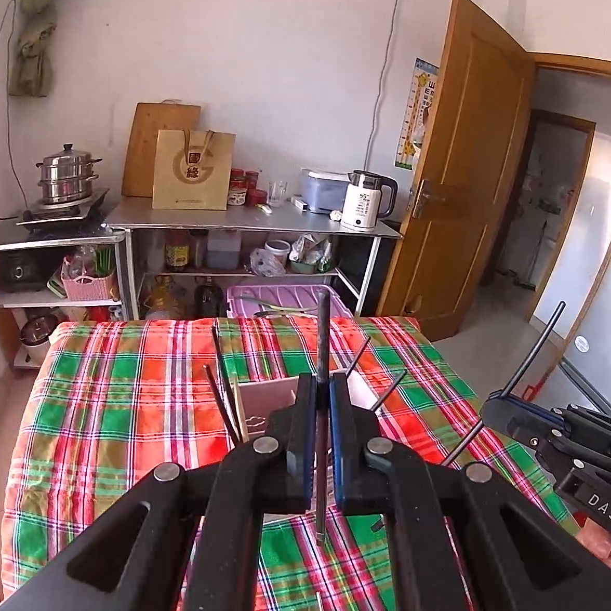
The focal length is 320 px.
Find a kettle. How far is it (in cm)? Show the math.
Location: (361, 208)
Edge pixels: (365, 230), (374, 173)
Apparent span = √((374 - 365)² + (230 - 173)²) = 58 px
True span ≈ 23.8 cm
Depth = focal length · true span / apparent span = 320 · 23.8 / 58 = 131.3 cm
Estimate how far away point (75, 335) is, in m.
0.456
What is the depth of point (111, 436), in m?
0.327
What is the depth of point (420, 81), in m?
1.454
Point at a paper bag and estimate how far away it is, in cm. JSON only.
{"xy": [194, 161], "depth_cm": 108.0}
